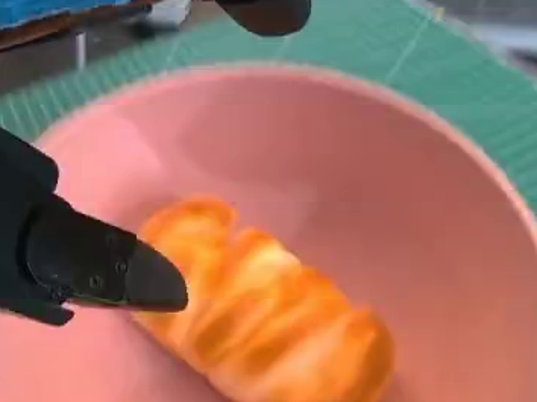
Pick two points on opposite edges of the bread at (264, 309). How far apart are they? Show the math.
Actual span ≈ 5.8 cm
Opposite edges: (209, 382), (301, 261)
Apparent span = √((301 - 209)² + (382 - 261)²) = 152 px
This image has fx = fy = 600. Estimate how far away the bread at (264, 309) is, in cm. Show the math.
Distance from the camera = focal length × actual span / apparent span = 600 × 5.8 / 152 = 22.9 cm
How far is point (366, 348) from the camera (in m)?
0.21
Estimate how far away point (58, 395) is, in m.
0.21
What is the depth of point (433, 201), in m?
0.23
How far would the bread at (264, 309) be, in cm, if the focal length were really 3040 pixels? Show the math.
Distance from the camera = focal length × actual span / apparent span = 3040 × 5.8 / 152 = 116.0 cm
